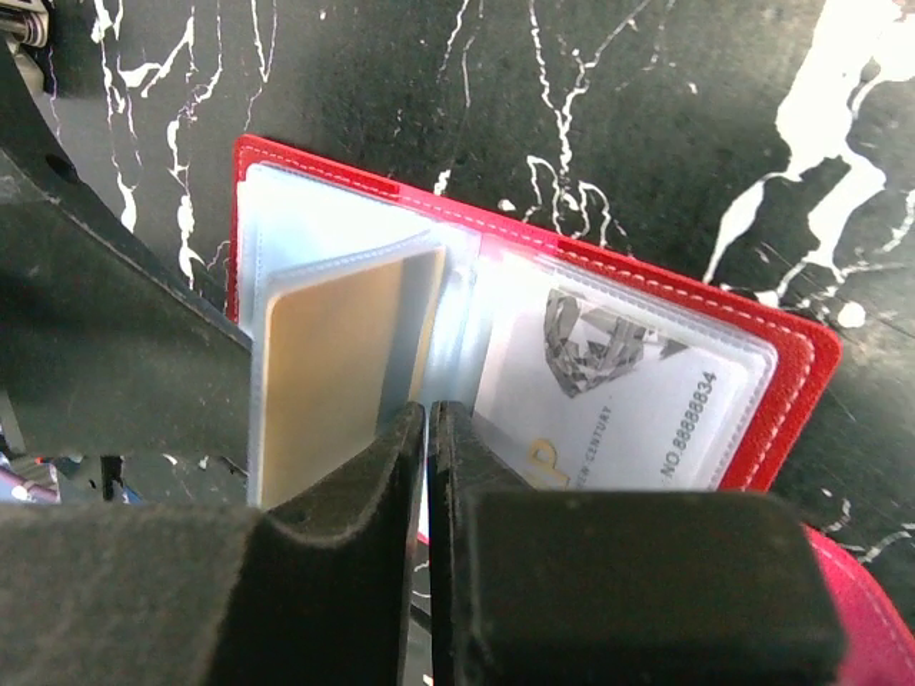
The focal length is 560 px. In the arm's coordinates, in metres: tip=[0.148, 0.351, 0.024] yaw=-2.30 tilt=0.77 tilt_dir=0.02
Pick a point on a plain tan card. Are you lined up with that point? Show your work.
Plain tan card: pixel (336, 379)
Spot straight below the gripper: (429, 410)
Error right in the picture ≈ 0.000 m
Error up in the picture ≈ 0.021 m
Picture right, in the arm's axes = (cos(yaw), sin(yaw)) = (cos(-2.30), sin(-2.30)) = (-0.666, -0.746)
Picture up, in the arm's axes = (-sin(yaw), cos(yaw)) = (0.746, -0.666)
Move = error right × picture right + error up × picture up = 0.000 × (-0.666, -0.746) + 0.021 × (0.746, -0.666) = (0.016, -0.014) m
Goal = tip + move = (0.148, 0.351) + (0.016, -0.014) = (0.164, 0.337) m
Length of the move = √(0.016² + (-0.014)²) = 0.021 m
Lined up (within 0.02 m)? 0.021 ≥ 0.02, so no
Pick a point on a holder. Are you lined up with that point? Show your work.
Holder: pixel (791, 375)
Spot straight below the gripper: (429, 410)
Error right in the picture ≈ 0.079 m
Error up in the picture ≈ 0.025 m
Picture right, in the arm's axes = (cos(yaw), sin(yaw)) = (cos(-2.30), sin(-2.30)) = (-0.666, -0.746)
Picture up, in the arm's axes = (-sin(yaw), cos(yaw)) = (0.746, -0.666)
Move = error right × picture right + error up × picture up = 0.079 × (-0.666, -0.746) + 0.025 × (0.746, -0.666) = (-0.034, -0.076) m
Goal = tip + move = (0.148, 0.351) + (-0.034, -0.076) = (0.114, 0.275) m
Length of the move = √((-0.034)² + (-0.076)²) = 0.083 m
Lined up (within 0.02 m)? 0.083 ≥ 0.02, so no
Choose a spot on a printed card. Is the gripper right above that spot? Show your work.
Printed card: pixel (629, 388)
Spot straight below the gripper: (429, 410)
Error right in the picture ≈ 0.051 m
Error up in the picture ≈ 0.019 m
Picture right, in the arm's axes = (cos(yaw), sin(yaw)) = (cos(-2.30), sin(-2.30)) = (-0.666, -0.746)
Picture up, in the arm's axes = (-sin(yaw), cos(yaw)) = (0.746, -0.666)
Move = error right × picture right + error up × picture up = 0.051 × (-0.666, -0.746) + 0.019 × (0.746, -0.666) = (-0.020, -0.051) m
Goal = tip + move = (0.148, 0.351) + (-0.020, -0.051) = (0.128, 0.300) m
Length of the move = √((-0.020)² + (-0.051)²) = 0.055 m
Lined up (within 0.02 m)? 0.055 ≥ 0.02, so no
